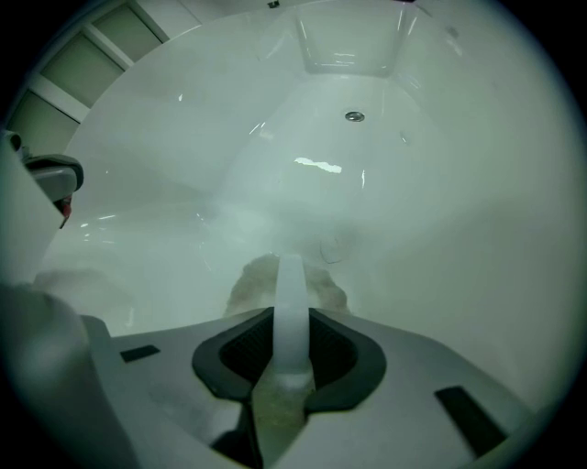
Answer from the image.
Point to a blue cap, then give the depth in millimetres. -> I don't see any blue cap in this image.
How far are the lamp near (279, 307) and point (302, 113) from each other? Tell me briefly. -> There isn't a lamp in this view.
